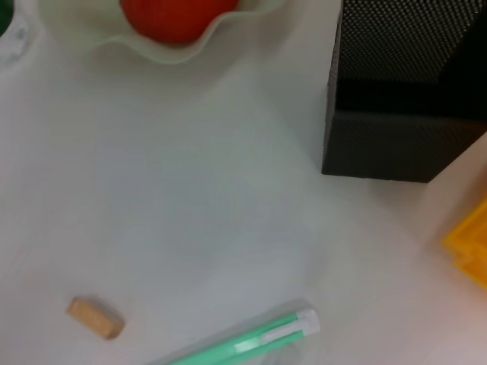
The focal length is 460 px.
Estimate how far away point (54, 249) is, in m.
0.319
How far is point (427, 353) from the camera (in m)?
0.280
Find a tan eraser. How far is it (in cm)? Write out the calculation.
Position in the image: (105, 323)
Edge pixels: (72, 300), (119, 332)
Size in pixels = √((119 − 72)² + (332 − 300)²) = 57 px
Real size ≈ 3.5 cm
Depth = focal length × real size ÷ size in pixels = 460 × 3.5 ÷ 57 = 28.2 cm
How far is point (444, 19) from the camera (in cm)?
24.3
